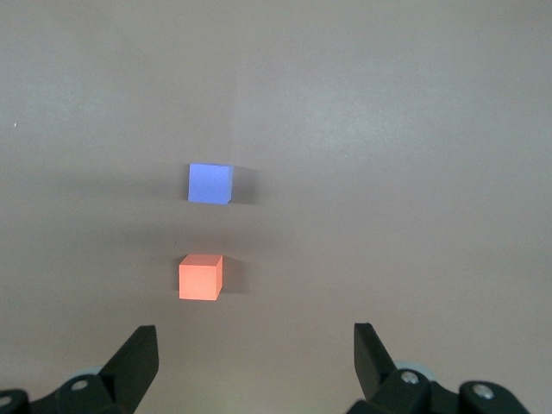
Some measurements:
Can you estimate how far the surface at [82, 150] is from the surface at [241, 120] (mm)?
280
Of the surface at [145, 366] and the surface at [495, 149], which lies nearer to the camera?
surface at [145, 366]
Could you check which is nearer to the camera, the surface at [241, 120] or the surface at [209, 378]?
surface at [241, 120]
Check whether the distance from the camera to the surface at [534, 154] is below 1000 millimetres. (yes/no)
Yes.
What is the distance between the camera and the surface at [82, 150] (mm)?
571
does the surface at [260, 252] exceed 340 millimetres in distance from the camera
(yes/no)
Yes.
